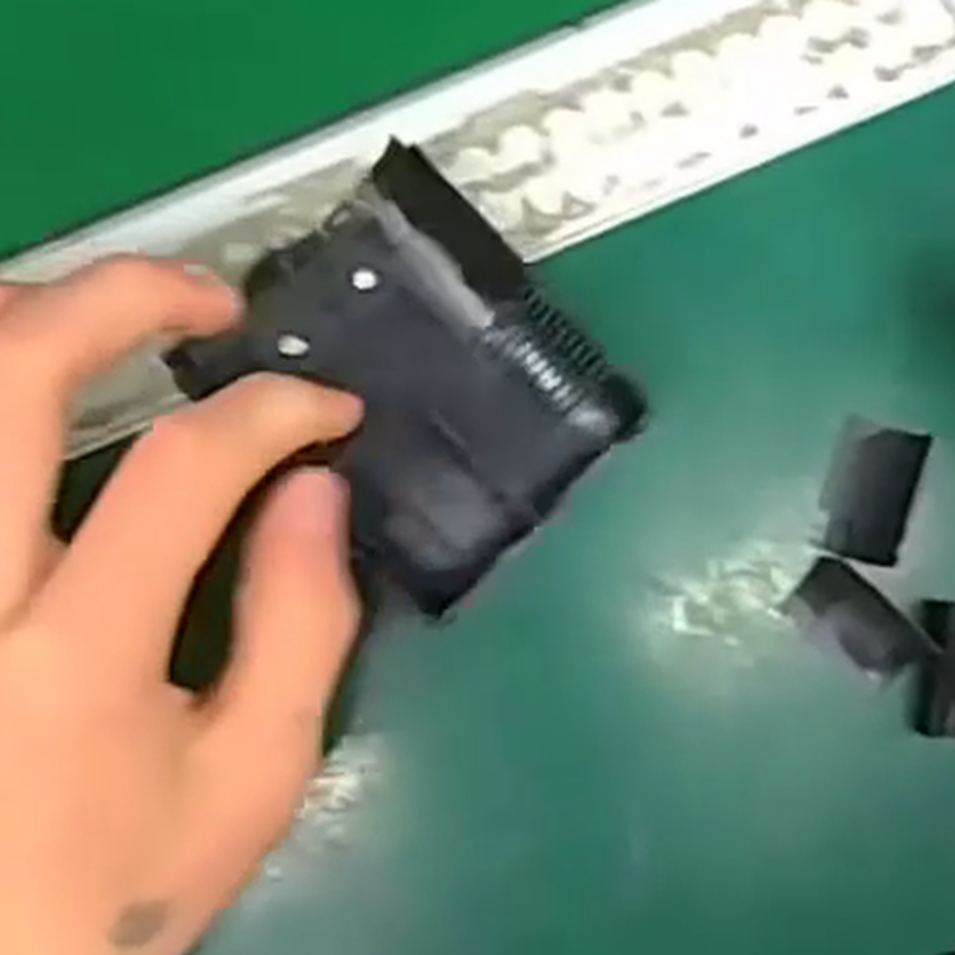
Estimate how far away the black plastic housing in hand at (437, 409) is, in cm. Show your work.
Edge pixels: (276, 247), (532, 534)
True size ≈ 8.2 cm
Apparent size = √((532 - 276)² + (534 - 247)²) = 385 px
Focal length ≈ 1510 px
Depth = focal length · true size / apparent size = 1510 · 8.2 / 385 = 32.2 cm
